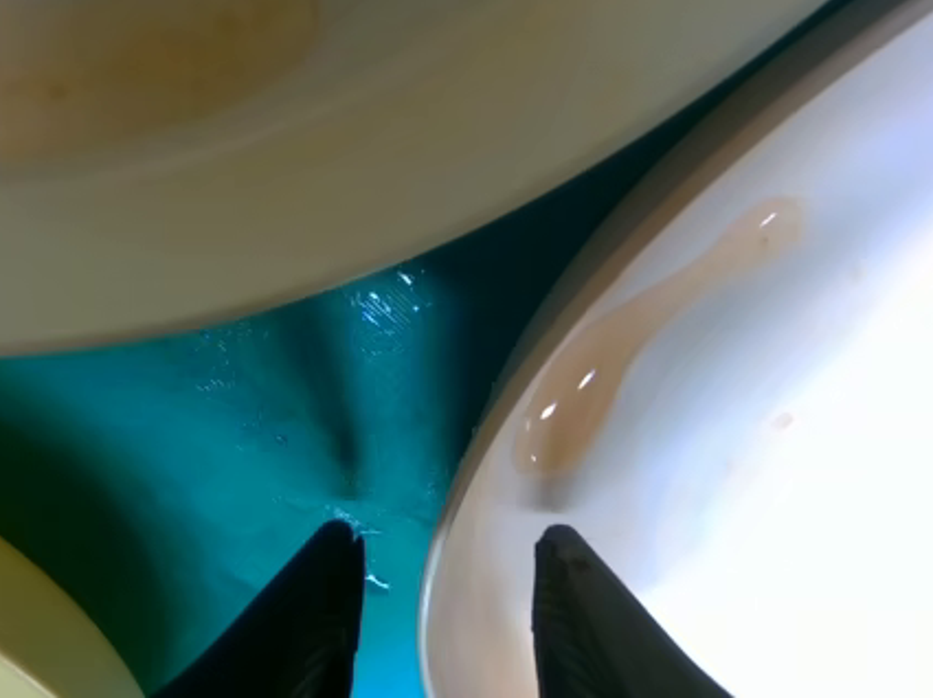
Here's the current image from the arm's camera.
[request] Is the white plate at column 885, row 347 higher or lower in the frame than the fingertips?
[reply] higher
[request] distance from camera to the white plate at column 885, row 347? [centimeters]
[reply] 9.3
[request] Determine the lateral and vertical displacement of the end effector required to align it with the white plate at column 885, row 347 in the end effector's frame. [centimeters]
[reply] 5.8 to the right, then 2.6 up
